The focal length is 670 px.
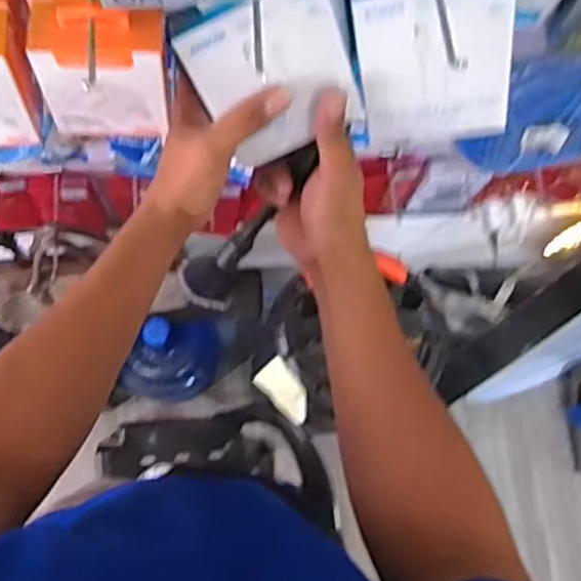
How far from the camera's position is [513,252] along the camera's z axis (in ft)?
4.74

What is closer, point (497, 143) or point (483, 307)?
point (497, 143)

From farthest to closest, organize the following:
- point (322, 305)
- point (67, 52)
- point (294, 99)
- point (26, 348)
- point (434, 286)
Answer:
point (434, 286) > point (322, 305) > point (294, 99) > point (26, 348) > point (67, 52)

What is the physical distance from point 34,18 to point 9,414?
0.25m

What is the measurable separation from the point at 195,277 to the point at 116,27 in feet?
0.88

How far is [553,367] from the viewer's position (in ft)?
6.05

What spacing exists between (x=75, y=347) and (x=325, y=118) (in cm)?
24.1

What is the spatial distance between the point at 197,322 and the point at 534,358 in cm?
93.7

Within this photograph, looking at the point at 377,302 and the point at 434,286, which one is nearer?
the point at 377,302

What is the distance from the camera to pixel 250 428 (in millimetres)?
1783

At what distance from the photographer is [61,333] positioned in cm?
45.6

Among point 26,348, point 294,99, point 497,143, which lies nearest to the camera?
point 26,348

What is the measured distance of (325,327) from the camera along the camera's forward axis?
53.5 centimetres

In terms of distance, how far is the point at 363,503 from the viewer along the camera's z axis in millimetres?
481

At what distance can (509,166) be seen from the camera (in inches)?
32.83

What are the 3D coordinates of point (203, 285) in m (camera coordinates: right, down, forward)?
(-0.082, -0.005, 0.619)

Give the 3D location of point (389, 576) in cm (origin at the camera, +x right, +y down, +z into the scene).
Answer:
(6.5, 19.2, 45.8)

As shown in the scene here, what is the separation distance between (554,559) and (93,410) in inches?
66.28

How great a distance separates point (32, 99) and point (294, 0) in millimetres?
181

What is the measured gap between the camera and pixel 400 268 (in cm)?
106.4

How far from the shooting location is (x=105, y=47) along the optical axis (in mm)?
393

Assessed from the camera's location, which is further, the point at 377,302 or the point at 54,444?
the point at 377,302

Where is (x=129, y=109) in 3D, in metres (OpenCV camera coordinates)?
(-0.111, -0.124, 0.449)
